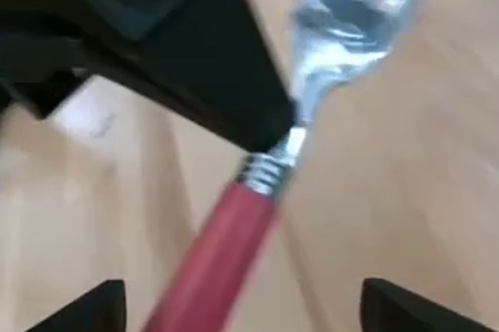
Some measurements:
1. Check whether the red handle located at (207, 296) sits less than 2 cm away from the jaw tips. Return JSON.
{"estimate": true}
